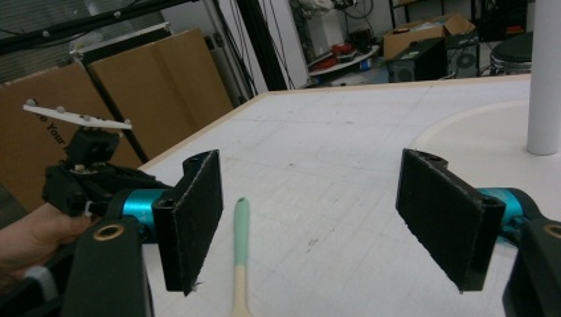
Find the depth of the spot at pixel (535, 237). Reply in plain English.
The spot at pixel (535, 237) appears at a camera distance of 58 mm.
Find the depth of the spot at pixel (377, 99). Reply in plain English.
The spot at pixel (377, 99) appears at a camera distance of 467 mm.
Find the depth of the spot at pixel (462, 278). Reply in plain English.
The spot at pixel (462, 278) appears at a camera distance of 71 mm.
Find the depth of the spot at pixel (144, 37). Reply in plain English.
The spot at pixel (144, 37) appears at a camera distance of 1972 mm.
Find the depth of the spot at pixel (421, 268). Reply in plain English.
The spot at pixel (421, 268) appears at a camera distance of 193 mm.
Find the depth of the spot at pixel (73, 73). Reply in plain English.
The spot at pixel (73, 73) appears at a camera distance of 1598 mm.
